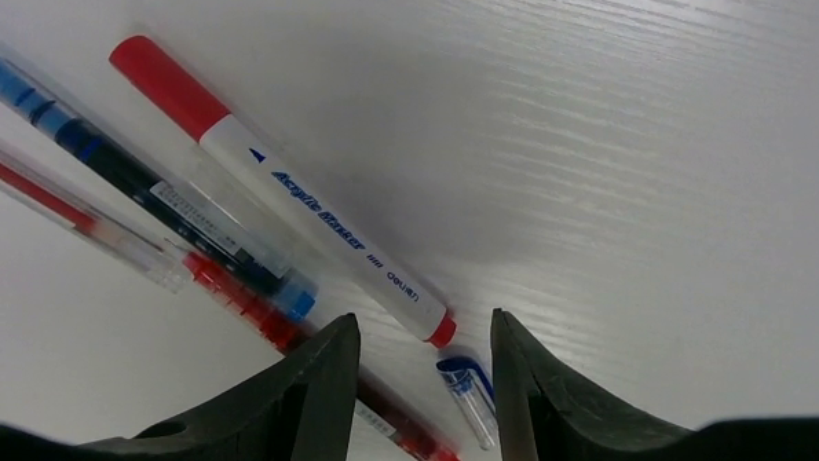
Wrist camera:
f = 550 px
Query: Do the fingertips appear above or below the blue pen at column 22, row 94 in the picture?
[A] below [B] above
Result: [A] below
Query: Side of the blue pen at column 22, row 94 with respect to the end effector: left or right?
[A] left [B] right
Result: [A] left
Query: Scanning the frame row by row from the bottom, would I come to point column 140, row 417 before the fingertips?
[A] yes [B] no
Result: [A] yes
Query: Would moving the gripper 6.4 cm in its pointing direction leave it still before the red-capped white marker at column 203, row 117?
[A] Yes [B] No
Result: [B] No
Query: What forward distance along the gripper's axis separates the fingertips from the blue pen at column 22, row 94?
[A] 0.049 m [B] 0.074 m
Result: [A] 0.049 m
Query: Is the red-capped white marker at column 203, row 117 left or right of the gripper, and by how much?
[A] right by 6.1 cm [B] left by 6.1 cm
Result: [B] left by 6.1 cm
